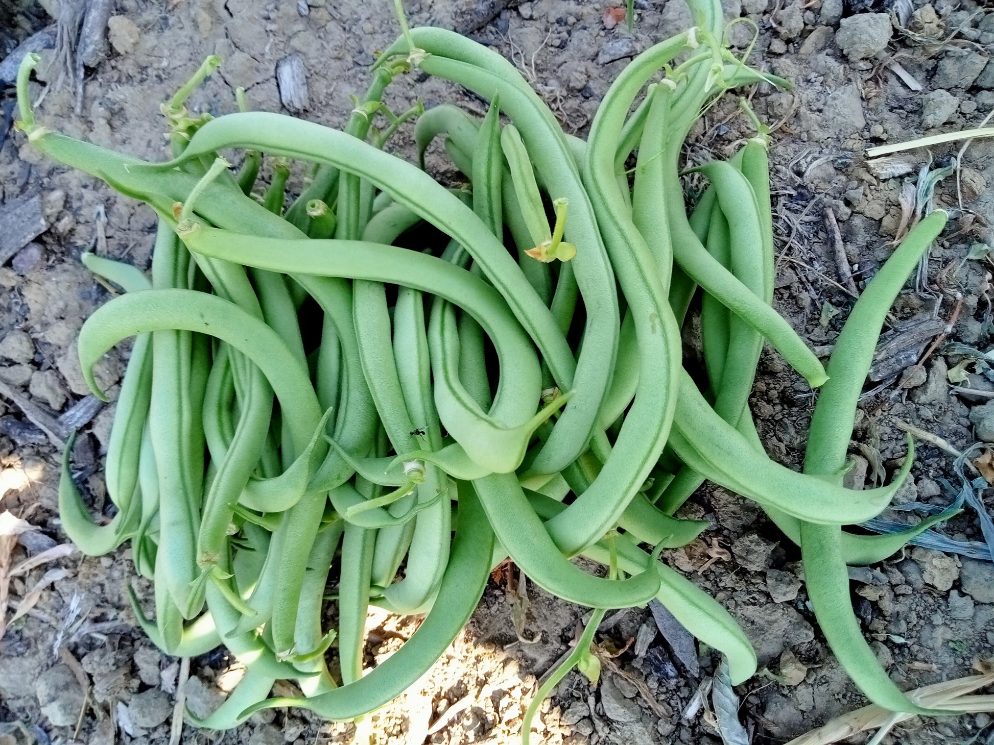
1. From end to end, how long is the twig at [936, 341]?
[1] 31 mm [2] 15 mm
1
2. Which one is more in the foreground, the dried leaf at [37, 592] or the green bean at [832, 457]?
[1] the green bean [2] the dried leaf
1
